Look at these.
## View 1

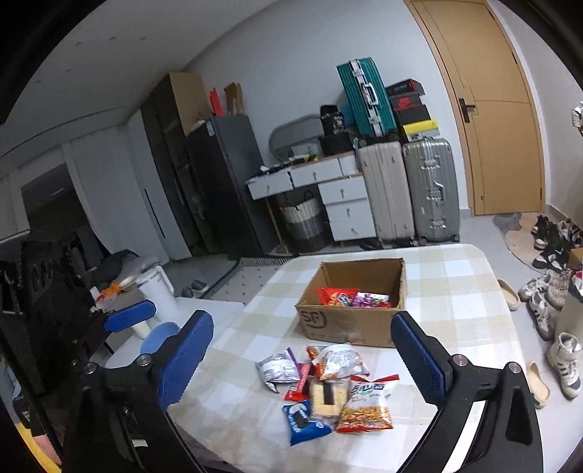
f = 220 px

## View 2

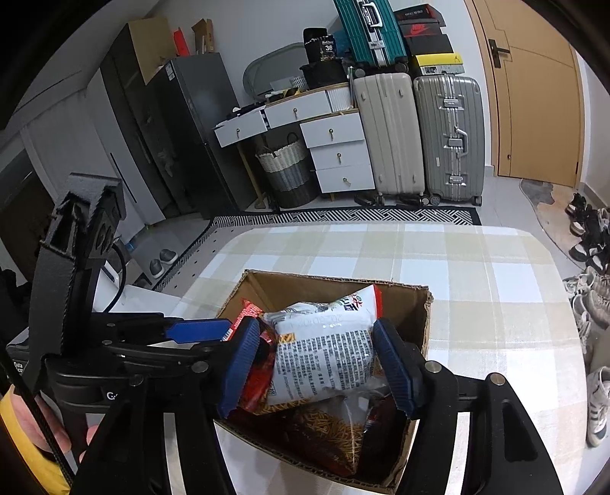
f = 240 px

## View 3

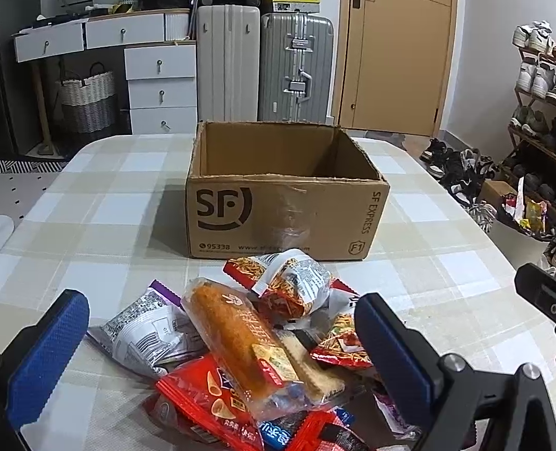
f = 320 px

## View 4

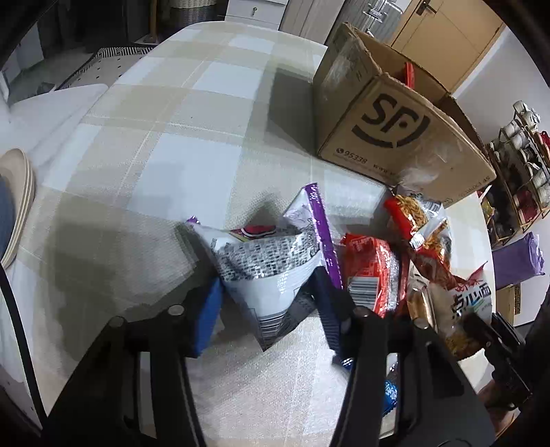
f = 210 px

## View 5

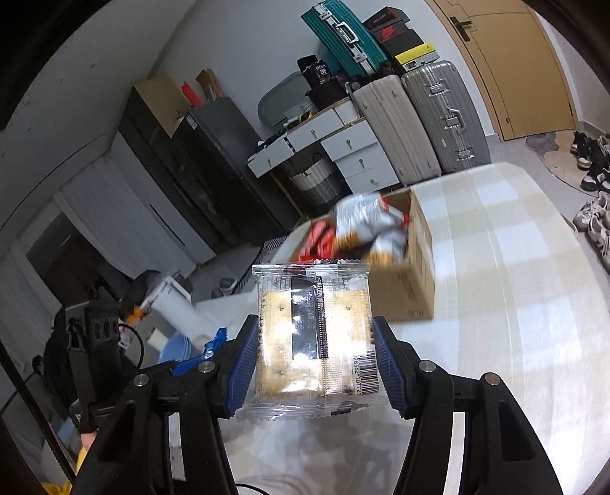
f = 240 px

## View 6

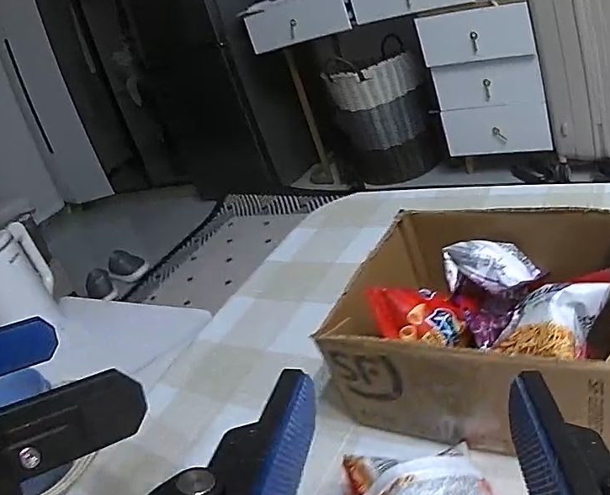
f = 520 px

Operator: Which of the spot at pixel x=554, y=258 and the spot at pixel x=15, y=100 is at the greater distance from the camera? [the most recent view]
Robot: The spot at pixel x=15, y=100
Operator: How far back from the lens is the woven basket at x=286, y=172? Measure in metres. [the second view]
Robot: Around 1.44 metres
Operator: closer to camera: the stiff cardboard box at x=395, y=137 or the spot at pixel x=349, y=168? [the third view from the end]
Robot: The stiff cardboard box at x=395, y=137
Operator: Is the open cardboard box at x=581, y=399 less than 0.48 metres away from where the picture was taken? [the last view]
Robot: Yes
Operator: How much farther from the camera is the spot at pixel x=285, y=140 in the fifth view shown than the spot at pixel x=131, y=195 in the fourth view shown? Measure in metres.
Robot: 1.31 metres
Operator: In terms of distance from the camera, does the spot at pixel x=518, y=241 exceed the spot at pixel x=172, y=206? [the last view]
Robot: No
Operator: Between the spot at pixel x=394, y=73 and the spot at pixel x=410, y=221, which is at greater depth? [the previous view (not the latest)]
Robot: The spot at pixel x=394, y=73
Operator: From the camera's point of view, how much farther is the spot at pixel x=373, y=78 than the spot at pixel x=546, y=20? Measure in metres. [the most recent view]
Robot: Around 0.37 metres
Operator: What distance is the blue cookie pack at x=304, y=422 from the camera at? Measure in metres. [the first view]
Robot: Around 0.26 metres
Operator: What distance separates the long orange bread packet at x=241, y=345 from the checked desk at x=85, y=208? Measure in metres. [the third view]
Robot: Around 0.33 metres
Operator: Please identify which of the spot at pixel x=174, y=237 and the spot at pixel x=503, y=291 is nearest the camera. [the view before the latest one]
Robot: The spot at pixel x=503, y=291
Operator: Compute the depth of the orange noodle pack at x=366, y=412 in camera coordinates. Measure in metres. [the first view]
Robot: Around 0.23 metres
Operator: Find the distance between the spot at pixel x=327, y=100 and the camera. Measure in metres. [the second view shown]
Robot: Around 1.06 metres
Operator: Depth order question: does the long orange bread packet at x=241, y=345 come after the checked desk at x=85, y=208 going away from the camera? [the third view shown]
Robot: No
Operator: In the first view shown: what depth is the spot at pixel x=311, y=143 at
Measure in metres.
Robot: Around 1.80 metres
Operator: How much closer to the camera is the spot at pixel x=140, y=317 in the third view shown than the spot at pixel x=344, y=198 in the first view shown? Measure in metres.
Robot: 1.41 metres
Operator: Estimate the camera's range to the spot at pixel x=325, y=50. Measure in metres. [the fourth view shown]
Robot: Around 0.34 metres
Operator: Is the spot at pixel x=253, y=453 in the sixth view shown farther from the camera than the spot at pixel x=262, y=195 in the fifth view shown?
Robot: No
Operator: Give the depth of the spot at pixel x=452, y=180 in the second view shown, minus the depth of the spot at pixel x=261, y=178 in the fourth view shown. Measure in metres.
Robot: 0.99 metres
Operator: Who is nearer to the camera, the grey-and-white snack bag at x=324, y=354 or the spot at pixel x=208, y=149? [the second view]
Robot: The grey-and-white snack bag at x=324, y=354
